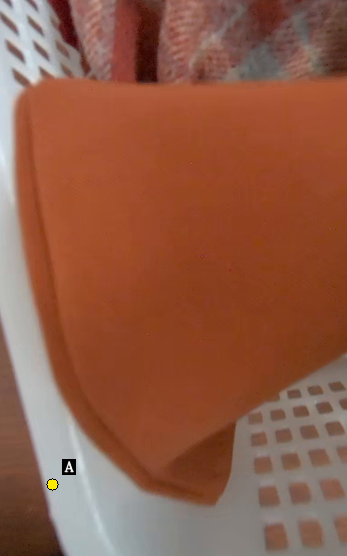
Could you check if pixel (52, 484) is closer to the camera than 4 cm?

no

